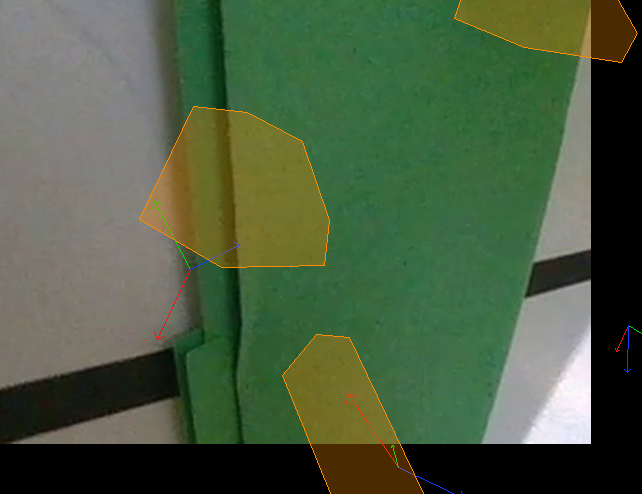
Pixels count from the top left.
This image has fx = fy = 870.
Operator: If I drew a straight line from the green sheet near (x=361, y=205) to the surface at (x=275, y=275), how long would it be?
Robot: around 0.4 inches
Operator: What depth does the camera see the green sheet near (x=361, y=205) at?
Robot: around 2.8 inches
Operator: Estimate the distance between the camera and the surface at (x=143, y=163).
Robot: around 2.3 inches
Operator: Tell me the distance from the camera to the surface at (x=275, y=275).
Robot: around 2.6 inches
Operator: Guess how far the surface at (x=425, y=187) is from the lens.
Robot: around 3.0 inches
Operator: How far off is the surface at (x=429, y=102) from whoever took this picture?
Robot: around 2.9 inches
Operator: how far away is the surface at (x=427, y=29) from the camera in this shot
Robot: around 2.8 inches
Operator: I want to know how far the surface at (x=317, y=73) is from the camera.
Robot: around 2.6 inches
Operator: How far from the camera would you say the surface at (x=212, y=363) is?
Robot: around 2.6 inches
